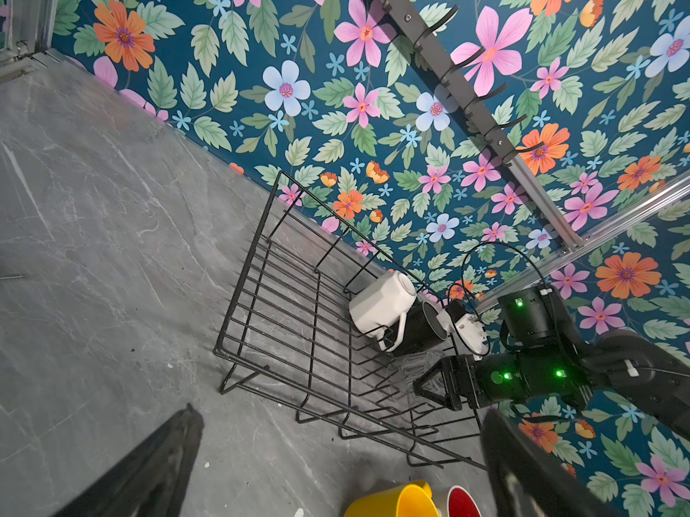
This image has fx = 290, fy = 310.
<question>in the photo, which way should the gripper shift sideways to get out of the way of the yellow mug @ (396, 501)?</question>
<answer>left</answer>
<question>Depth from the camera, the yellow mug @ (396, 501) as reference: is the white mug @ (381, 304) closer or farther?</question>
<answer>farther</answer>
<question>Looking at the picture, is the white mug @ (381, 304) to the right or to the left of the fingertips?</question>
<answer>right</answer>
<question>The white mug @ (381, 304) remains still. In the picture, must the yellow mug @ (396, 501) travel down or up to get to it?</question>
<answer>up</answer>
